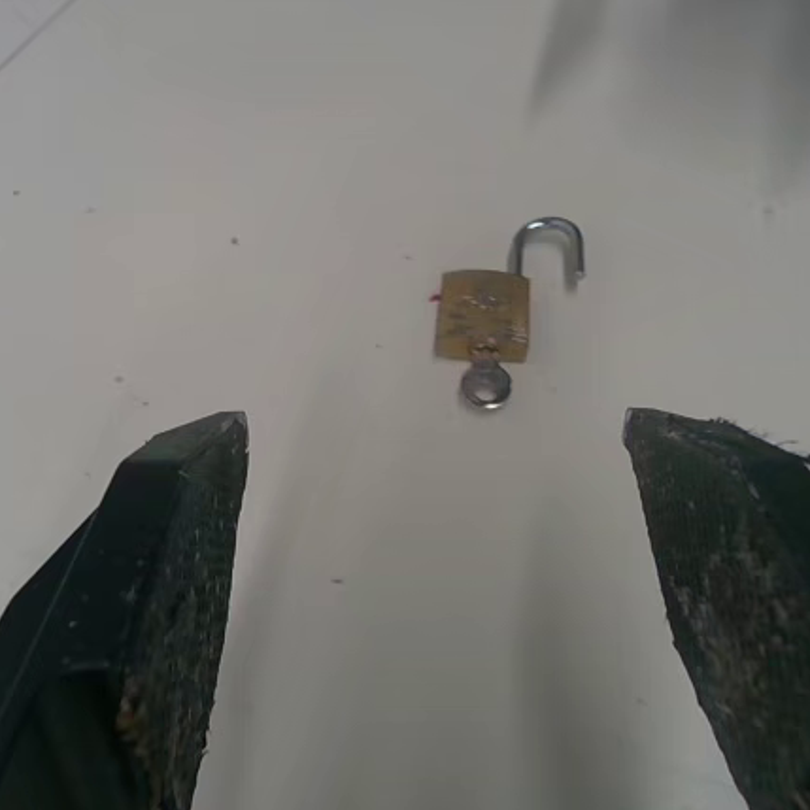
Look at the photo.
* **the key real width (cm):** 1.2
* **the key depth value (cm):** 19.0
